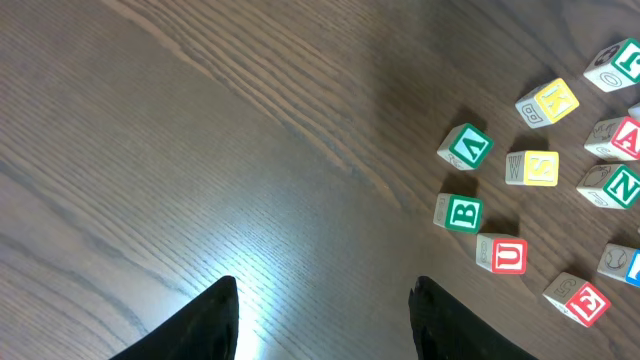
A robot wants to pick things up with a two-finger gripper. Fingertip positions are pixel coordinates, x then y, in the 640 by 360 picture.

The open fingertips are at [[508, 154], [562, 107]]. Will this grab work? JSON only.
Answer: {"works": false, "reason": "blocked"}

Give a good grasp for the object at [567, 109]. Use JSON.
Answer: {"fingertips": [[510, 139], [569, 75]]}

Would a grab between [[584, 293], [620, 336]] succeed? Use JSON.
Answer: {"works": false, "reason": "finger_hits_object"}

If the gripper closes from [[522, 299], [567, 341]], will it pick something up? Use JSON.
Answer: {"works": false, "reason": "misses"}

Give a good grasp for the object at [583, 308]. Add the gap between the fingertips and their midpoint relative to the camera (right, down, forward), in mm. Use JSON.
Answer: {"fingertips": [[545, 321], [592, 271]], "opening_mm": 64, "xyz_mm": [233, 109, 304]}

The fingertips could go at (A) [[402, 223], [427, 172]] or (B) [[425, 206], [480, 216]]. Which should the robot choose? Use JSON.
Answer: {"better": "B", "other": "misses"}

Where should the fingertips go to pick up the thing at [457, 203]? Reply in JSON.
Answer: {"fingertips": [[453, 240], [454, 182]]}

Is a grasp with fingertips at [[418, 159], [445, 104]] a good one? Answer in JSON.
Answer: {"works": false, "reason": "misses"}

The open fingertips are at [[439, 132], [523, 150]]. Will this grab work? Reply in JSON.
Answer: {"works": false, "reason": "blocked"}

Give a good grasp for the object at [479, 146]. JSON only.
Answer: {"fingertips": [[431, 127], [489, 167]]}

